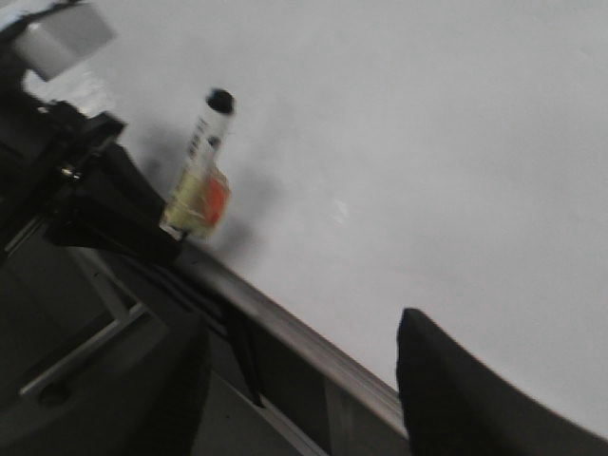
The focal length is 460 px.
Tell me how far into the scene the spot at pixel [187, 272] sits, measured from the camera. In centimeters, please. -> It's about 36.3 centimeters away.
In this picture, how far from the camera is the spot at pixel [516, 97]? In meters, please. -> The depth is 0.241 meters.
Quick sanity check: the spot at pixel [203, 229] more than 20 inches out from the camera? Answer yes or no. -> no
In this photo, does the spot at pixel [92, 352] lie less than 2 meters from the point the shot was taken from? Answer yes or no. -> yes
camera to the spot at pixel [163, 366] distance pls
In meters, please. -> Somewhere near 0.085 meters.
